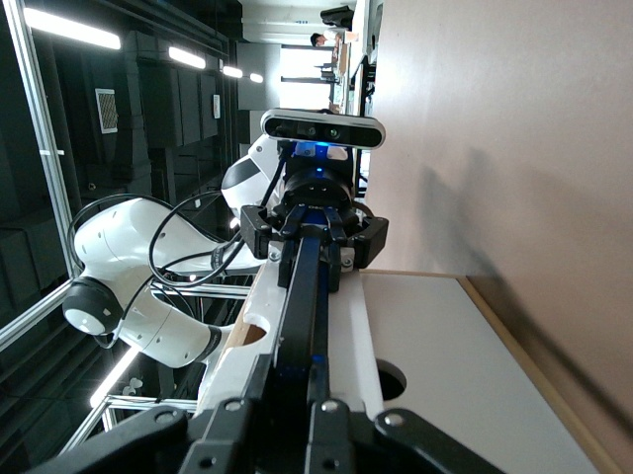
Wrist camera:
(1) Depth reading at point (515, 305)? Answer in millimeters. Digits only.
Solution: 287
(2) How much further from the lens than point (276, 175) is point (420, 35)? Answer in millimeters. Digits only.
Solution: 296
(3) Is point (302, 173) more than 140 mm from where the picture was taken? True or false?
Solution: True
(4) Taking depth into account, what's the distance between point (298, 135) and point (500, 278)? Answer in millimeters. Digits only.
Solution: 206
(5) Along the viewing direction, how far away is point (153, 326)? Answer in millimeters. Digits only.
Solution: 730
(6) What's the camera depth reading for point (500, 278)? Answer in millimeters. Digits only.
Solution: 313
